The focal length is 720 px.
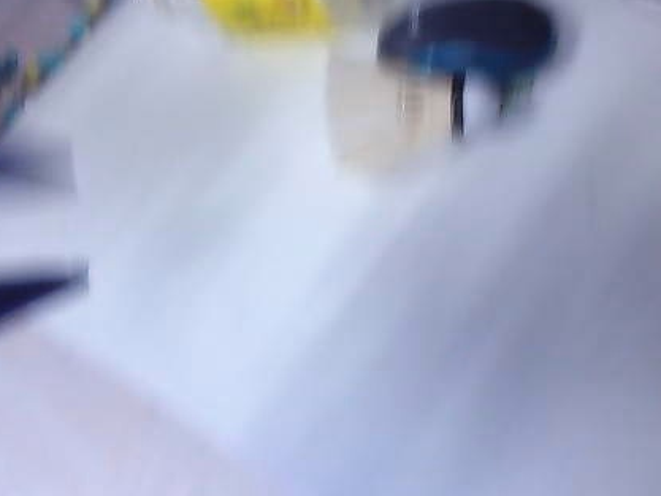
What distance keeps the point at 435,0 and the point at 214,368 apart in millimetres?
218

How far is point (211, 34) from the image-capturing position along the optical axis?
0.505m

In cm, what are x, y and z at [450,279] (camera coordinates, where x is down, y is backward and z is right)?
(1.5, -32.8, 5.5)

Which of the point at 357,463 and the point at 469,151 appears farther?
the point at 469,151

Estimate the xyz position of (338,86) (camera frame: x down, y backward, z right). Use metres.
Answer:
(-0.095, -0.424, 0.005)

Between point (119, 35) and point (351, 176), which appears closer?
point (351, 176)

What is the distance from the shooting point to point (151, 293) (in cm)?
40.9

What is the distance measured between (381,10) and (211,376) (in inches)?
9.20

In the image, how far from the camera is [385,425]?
0.308m

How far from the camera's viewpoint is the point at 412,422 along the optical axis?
0.996 ft

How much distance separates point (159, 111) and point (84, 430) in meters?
0.206

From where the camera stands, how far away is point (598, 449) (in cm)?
26.4

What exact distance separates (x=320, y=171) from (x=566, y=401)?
7.33 inches

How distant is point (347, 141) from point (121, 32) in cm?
24.8

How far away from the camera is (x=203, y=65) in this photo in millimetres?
491

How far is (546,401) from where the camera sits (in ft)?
0.923

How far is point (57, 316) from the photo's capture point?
0.432 metres

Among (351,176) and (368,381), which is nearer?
(368,381)

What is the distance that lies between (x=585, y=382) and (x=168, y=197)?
269mm

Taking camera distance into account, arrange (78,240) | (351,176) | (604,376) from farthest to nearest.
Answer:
1. (78,240)
2. (351,176)
3. (604,376)

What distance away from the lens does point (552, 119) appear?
13.63 inches

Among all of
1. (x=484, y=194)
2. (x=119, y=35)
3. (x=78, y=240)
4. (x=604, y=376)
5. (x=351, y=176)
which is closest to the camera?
(x=604, y=376)

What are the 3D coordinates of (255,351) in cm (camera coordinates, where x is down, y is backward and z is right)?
(5.0, -35.9, -3.6)
